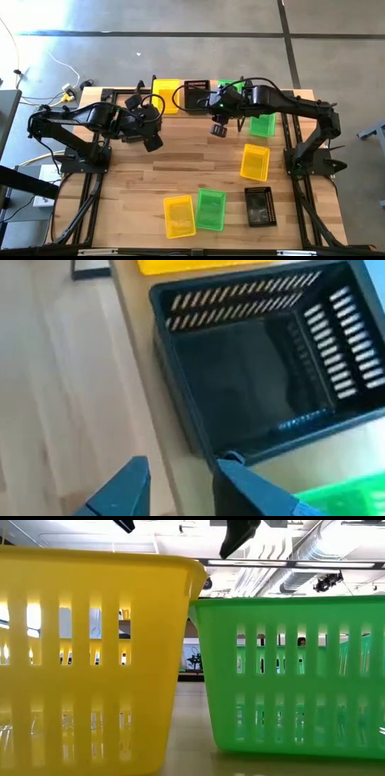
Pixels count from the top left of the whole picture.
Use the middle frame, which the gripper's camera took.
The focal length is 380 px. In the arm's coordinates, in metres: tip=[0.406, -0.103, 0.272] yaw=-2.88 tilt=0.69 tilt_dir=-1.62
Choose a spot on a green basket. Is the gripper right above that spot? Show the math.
Green basket: pixel (384, 505)
Spot straight below the gripper: (86, 505)
Gap right in the picture: about 0.198 m
Gap up in the picture: about -0.002 m
Picture right, in the arm's axes = (cos(yaw), sin(yaw)) = (cos(-2.88), sin(-2.88)) = (-0.966, -0.259)
Picture up, in the arm's axes = (-sin(yaw), cos(yaw)) = (0.259, -0.966)
Move = gap right * picture right + gap up * picture up = 0.198 * (-0.966, -0.259) + (-0.002) * (0.259, -0.966) = (-0.192, -0.049) m
New position = tip + move = (0.406, -0.103) + (-0.192, -0.049) = (0.214, -0.152) m
Length of the move = sqrt((-0.192)^2 + (-0.049)^2) = 0.198 m
Lined up (within 0.02 m)? 0.198 >= 0.02, so no
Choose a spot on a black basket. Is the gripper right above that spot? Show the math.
Black basket: pixel (275, 354)
Spot straight below the gripper: (86, 505)
Gap right in the picture: about 0.130 m
Gap up in the picture: about 0.114 m
Picture right, in the arm's axes = (cos(yaw), sin(yaw)) = (cos(-2.88), sin(-2.88)) = (-0.966, -0.259)
Picture up, in the arm's axes = (-sin(yaw), cos(yaw)) = (0.259, -0.966)
Move = gap right * picture right + gap up * picture up = 0.130 * (-0.966, -0.259) + 0.114 * (0.259, -0.966) = (-0.096, -0.144) m
New position = tip + move = (0.406, -0.103) + (-0.096, -0.144) = (0.310, -0.247) m
Length of the move = sqrt((-0.096)^2 + (-0.144)^2) = 0.173 m
Lined up (within 0.02 m)? 0.173 >= 0.02, so no
